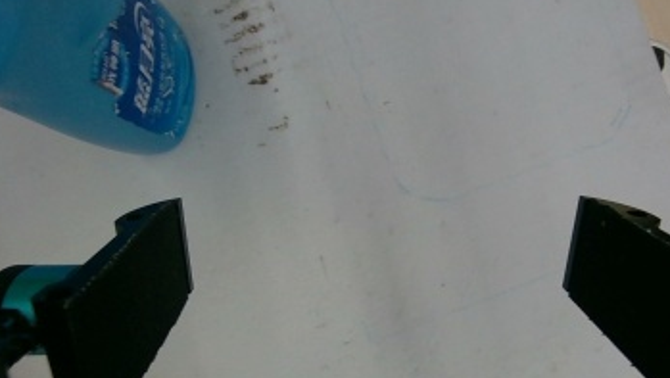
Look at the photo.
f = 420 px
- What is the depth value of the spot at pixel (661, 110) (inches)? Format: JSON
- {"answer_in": 11.4}
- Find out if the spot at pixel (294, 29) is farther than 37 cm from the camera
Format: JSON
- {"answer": false}
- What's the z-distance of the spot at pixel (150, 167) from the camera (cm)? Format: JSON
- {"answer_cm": 27.4}
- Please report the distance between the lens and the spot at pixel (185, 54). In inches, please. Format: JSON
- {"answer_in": 10.0}
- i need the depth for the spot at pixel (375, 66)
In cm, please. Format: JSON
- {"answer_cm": 28.3}
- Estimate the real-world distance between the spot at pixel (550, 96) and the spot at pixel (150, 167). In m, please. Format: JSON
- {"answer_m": 0.275}
